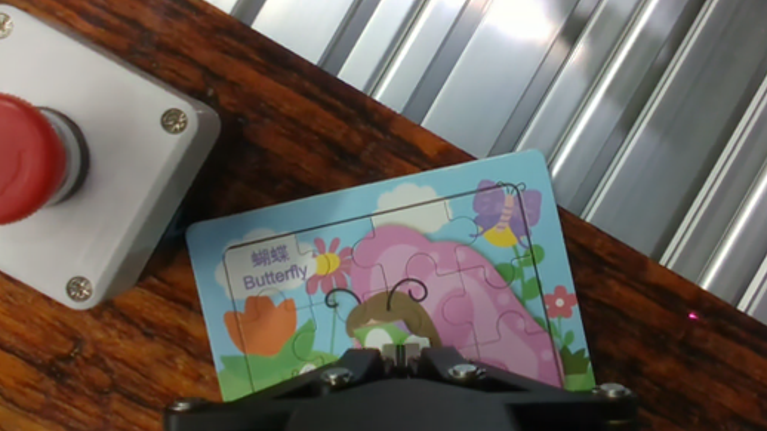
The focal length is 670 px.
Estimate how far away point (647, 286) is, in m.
0.281
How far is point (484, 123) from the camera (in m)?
0.278
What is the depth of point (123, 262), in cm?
20.6
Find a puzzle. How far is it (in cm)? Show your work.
Position in the image: (416, 259)
Opposite edges: (211, 345), (567, 267)
Span in the image = √((567 - 211)² + (345 - 267)²) = 364 px
Actual span ≈ 14.7 cm
Depth = focal length · actual span / span in the image = 670 · 14.7 / 364 = 27.1 cm
